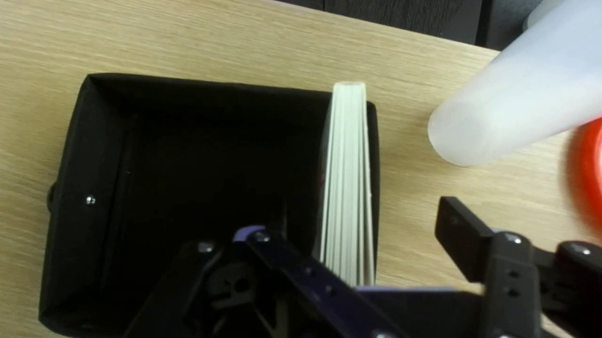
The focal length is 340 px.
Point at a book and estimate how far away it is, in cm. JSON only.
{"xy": [347, 188], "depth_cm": 14.2}
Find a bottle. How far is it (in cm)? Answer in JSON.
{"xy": [522, 89], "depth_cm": 16.1}
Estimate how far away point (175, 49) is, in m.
0.268
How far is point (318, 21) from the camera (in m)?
0.274
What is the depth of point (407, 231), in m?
0.251
